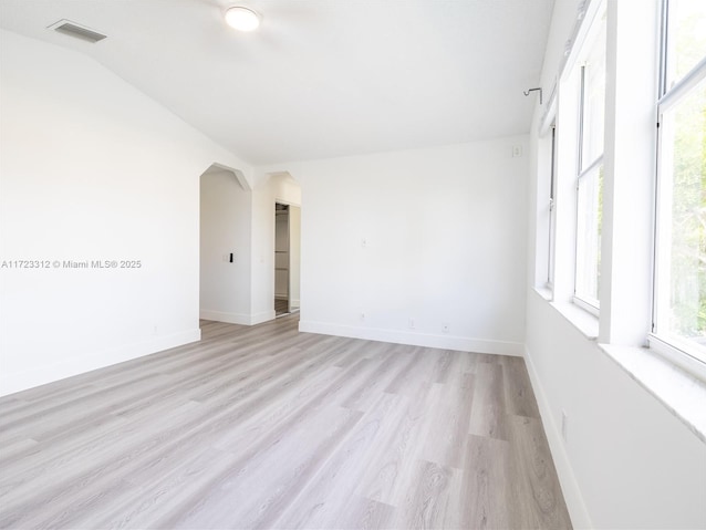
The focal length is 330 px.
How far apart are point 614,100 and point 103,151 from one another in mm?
4277

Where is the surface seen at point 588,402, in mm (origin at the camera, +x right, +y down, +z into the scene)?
(950, 554, 1330)

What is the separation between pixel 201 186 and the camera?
585cm

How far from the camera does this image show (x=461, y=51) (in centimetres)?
271

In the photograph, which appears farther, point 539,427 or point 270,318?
point 270,318

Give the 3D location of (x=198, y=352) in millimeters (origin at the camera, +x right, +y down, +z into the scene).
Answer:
(-1883, 1066, 4014)

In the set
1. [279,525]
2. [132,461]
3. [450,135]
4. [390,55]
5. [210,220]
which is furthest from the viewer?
[210,220]

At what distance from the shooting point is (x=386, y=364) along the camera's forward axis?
3645 mm

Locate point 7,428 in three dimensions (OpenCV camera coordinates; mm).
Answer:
(-2364, 1119, 2250)

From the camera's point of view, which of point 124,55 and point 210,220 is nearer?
point 124,55

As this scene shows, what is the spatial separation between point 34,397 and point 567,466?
12.7ft

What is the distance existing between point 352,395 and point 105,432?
69.5 inches

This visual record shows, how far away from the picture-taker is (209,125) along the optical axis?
4.30m

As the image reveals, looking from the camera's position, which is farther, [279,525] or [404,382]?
[404,382]

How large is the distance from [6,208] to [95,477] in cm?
246

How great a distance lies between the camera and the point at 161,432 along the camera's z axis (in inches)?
87.0

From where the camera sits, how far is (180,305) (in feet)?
14.3

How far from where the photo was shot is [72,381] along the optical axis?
3.10 meters

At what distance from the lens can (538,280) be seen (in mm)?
3039

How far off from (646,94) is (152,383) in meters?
3.82

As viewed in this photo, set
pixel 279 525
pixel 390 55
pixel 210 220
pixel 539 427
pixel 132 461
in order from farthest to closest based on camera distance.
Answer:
pixel 210 220, pixel 390 55, pixel 539 427, pixel 132 461, pixel 279 525

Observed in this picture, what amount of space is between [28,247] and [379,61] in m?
3.52

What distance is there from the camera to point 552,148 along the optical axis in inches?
114
